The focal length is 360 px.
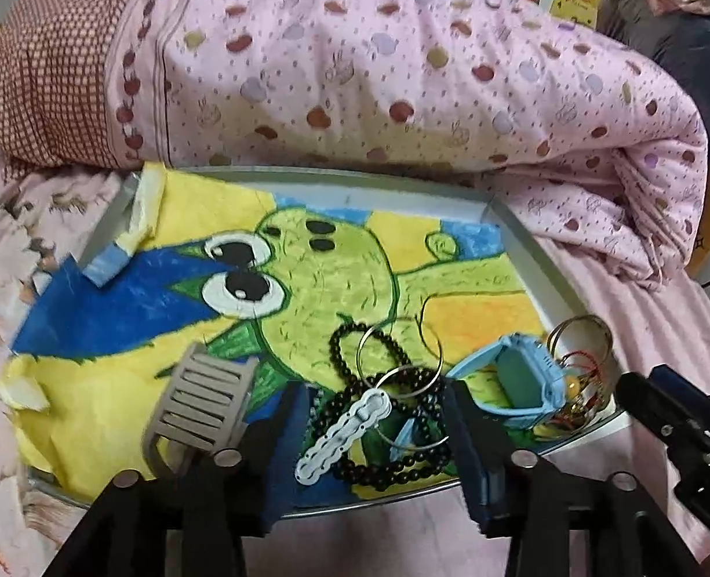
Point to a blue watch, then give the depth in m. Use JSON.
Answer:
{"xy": [516, 381], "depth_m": 0.189}

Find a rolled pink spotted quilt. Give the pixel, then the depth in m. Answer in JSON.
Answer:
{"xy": [371, 60], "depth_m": 0.225}

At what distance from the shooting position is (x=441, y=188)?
0.327m

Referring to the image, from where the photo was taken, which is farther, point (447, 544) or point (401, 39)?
point (401, 39)

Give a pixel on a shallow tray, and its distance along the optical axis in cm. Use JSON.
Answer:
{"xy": [527, 257], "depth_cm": 30.0}

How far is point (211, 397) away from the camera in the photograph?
0.119 meters

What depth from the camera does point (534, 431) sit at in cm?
17.9

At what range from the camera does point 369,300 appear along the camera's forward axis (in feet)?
0.793

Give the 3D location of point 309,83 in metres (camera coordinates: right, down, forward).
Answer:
(-0.036, -0.155, 0.237)

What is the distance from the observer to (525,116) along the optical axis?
24.5 cm

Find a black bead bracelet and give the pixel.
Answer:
[400,465]

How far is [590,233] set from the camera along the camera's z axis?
1.138ft

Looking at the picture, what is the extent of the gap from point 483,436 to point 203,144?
0.287 m

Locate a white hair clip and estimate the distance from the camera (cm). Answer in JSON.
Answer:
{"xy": [342, 438], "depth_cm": 15.2}

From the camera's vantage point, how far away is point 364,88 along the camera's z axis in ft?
0.775

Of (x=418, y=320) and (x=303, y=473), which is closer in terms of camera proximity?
(x=303, y=473)

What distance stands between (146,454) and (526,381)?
19.0 centimetres

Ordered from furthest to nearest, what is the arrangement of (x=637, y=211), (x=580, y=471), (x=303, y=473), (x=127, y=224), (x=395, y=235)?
(x=637, y=211) → (x=395, y=235) → (x=127, y=224) → (x=580, y=471) → (x=303, y=473)

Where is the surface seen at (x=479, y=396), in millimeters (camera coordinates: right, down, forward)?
(75, 65, 200)

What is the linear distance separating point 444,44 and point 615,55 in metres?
0.192

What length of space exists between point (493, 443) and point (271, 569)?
10.9cm

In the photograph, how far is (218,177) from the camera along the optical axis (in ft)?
0.894
